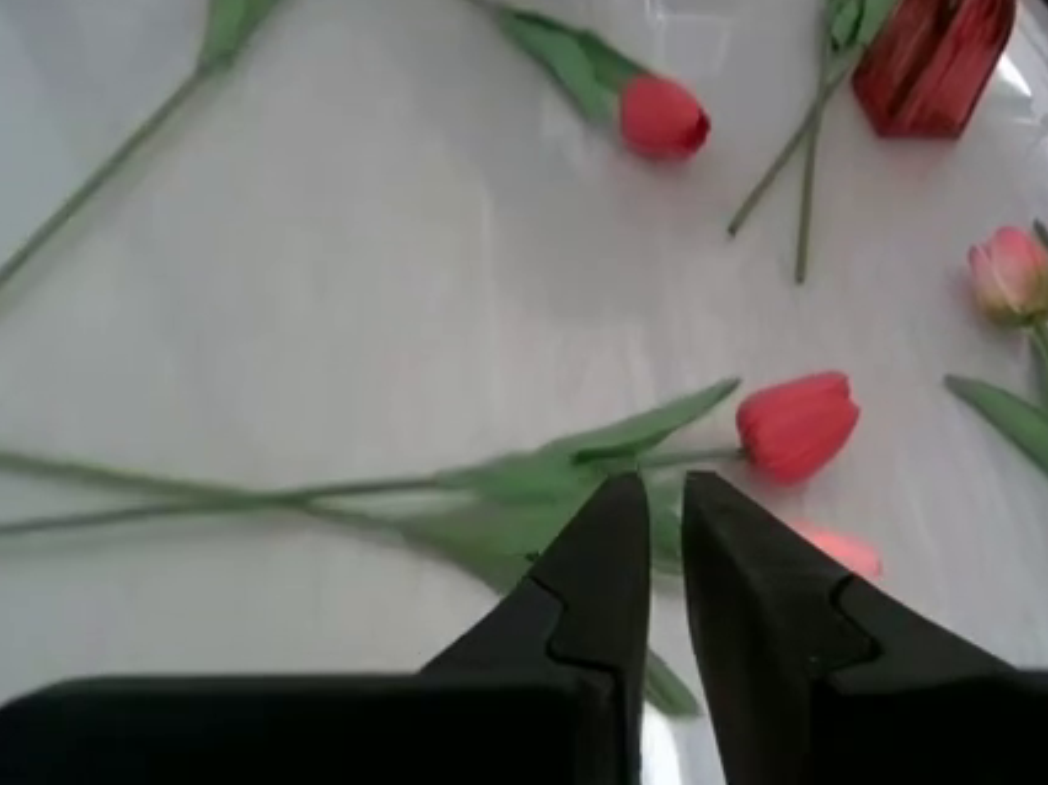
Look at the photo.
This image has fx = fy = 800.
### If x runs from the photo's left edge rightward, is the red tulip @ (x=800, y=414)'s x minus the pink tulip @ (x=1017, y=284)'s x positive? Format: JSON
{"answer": "no"}

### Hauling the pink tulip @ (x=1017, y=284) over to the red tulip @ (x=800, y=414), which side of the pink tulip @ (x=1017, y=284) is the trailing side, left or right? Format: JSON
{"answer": "right"}

